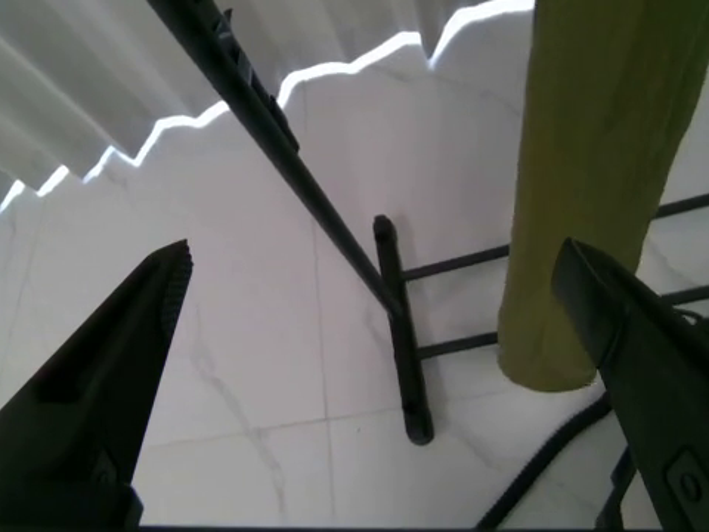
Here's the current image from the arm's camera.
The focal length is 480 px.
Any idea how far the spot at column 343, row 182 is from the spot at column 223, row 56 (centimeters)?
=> around 66.0 centimetres
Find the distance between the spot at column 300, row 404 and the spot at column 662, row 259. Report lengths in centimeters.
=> around 62.1 centimetres
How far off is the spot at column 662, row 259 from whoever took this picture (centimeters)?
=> around 75.6 centimetres
